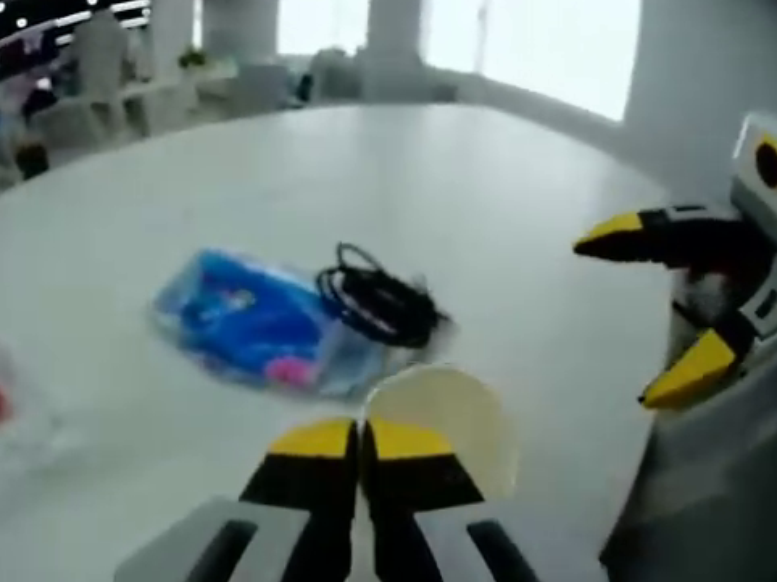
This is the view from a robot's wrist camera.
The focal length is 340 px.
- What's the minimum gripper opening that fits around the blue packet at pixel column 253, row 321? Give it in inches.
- It's about 3.6 in across.
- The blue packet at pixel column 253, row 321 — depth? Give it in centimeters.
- Close to 26.0 cm.
